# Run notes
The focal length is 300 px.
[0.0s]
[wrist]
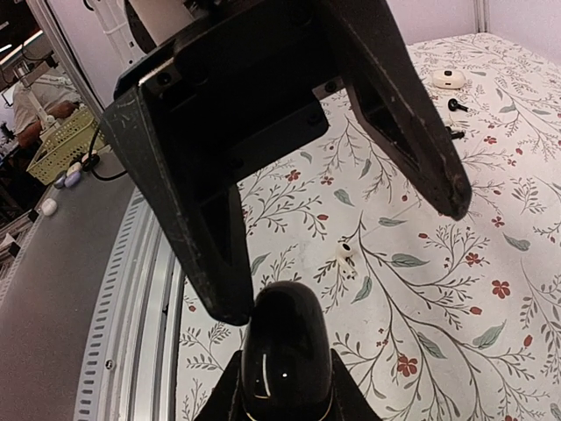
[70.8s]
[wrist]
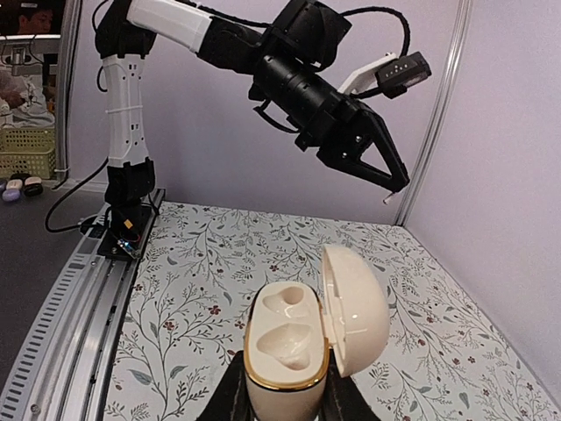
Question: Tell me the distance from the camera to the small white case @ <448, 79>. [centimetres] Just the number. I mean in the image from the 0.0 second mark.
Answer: 37.8

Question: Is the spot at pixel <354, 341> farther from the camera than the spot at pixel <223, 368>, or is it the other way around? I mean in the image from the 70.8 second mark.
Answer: spot at pixel <223, 368>

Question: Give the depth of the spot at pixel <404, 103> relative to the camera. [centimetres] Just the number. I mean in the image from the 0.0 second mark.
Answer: 6.1

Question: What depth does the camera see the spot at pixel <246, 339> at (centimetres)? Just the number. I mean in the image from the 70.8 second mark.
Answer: 7.8

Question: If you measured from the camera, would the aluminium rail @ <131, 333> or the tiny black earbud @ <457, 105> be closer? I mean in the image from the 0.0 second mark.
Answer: aluminium rail

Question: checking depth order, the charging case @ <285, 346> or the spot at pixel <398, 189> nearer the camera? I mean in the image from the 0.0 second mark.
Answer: charging case @ <285, 346>

